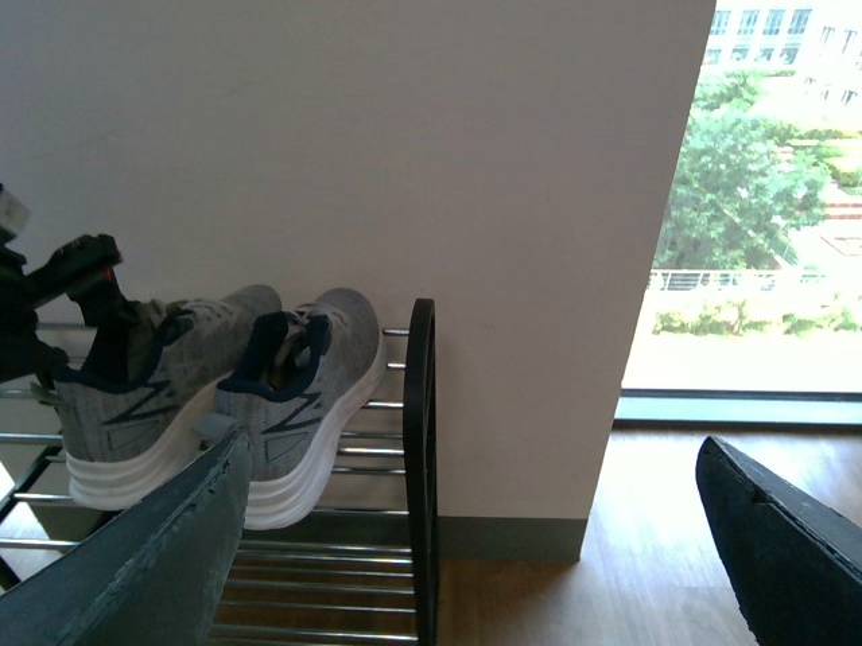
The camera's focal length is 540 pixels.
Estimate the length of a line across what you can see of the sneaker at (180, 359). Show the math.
True span ≈ 24.1 cm
Endpoints: (67, 467), (260, 285)
Span in pixels = √((260 − 67)² + (467 − 285)²) = 265 px
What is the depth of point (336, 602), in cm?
88.0
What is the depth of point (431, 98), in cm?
50.8
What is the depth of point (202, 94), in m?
0.512
